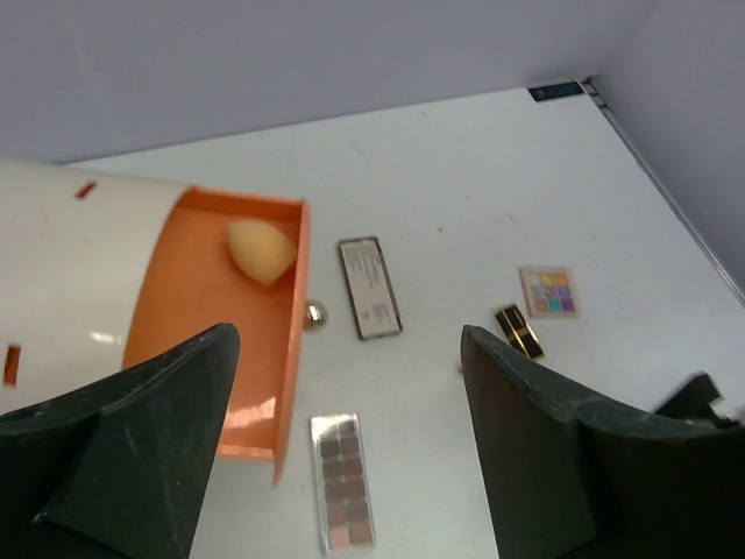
* **the orange drawer at pixel (262, 362) sideways correction (inches):** left by 2.6
* **the orange drawer at pixel (262, 362) distance from viewpoint (inches):** 12.4
